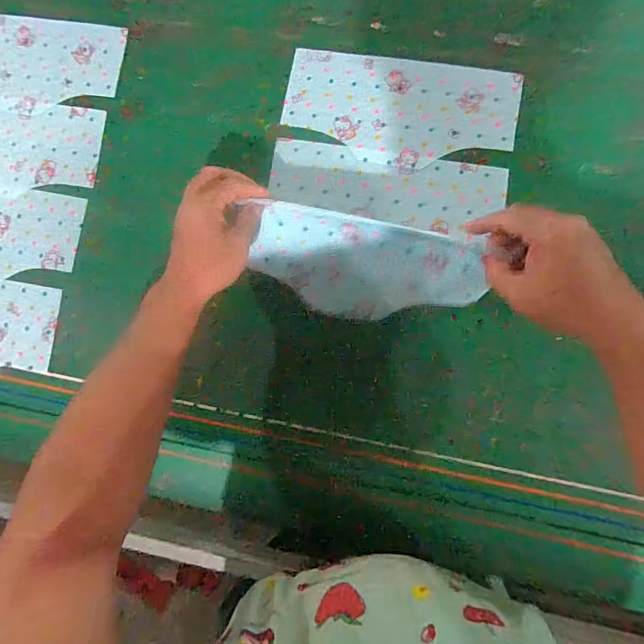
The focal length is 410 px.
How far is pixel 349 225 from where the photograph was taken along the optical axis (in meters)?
0.443

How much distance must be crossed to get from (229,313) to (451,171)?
32.2 centimetres

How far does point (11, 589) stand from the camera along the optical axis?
28.4cm

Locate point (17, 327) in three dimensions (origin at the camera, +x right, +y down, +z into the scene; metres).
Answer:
(-0.399, 0.004, 0.516)

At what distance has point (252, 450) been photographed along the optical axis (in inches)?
20.80

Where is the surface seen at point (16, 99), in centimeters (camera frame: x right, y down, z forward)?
(-41.9, -30.6, 50.1)

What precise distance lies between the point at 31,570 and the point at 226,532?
0.851 ft

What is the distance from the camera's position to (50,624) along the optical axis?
0.280m

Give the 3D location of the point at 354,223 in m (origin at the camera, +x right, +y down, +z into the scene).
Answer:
(0.034, -0.110, 0.441)

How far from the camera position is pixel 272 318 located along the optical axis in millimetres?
514

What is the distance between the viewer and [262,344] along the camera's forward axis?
0.519 meters

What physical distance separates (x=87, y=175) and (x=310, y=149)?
297 mm

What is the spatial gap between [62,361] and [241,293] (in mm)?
251

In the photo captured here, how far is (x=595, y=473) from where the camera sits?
0.484m

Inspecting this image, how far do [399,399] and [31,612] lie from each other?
38.2 centimetres

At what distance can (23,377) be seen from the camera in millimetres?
520

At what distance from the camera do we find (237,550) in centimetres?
52.4

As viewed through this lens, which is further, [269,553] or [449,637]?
[269,553]

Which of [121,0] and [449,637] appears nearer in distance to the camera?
[449,637]
